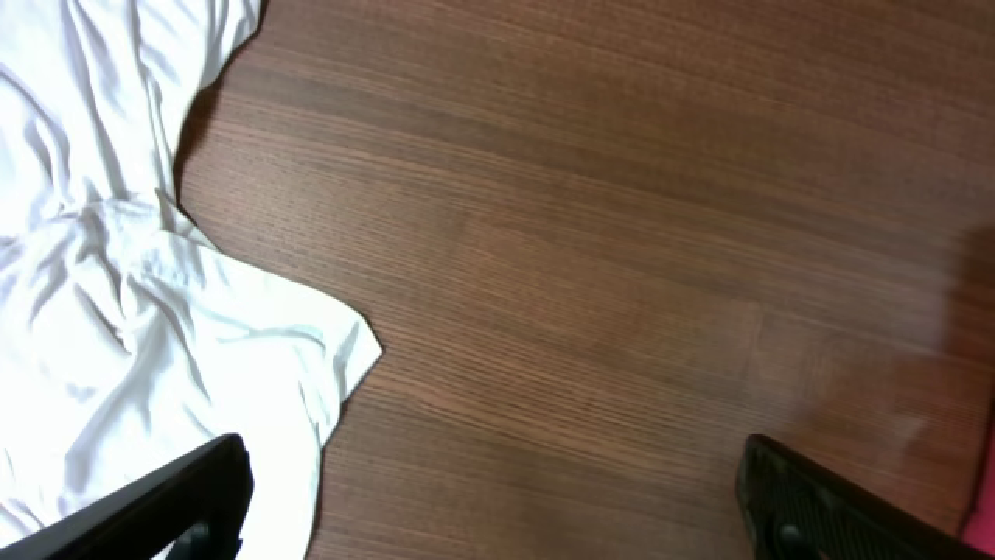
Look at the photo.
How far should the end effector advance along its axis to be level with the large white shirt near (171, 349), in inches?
Around 4.7 inches forward.
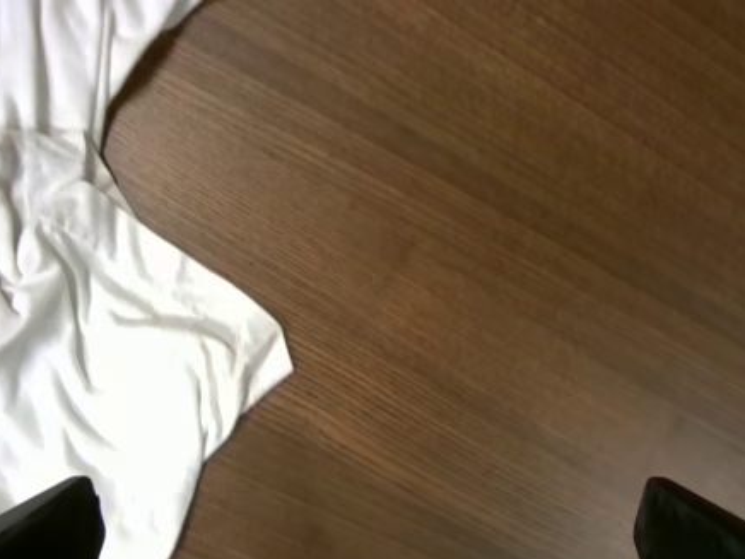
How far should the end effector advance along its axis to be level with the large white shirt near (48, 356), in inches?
Around 4.6 inches forward.
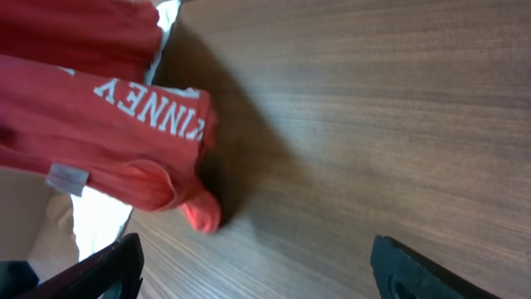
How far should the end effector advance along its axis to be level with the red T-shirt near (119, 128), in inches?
Around 8.5 inches forward.
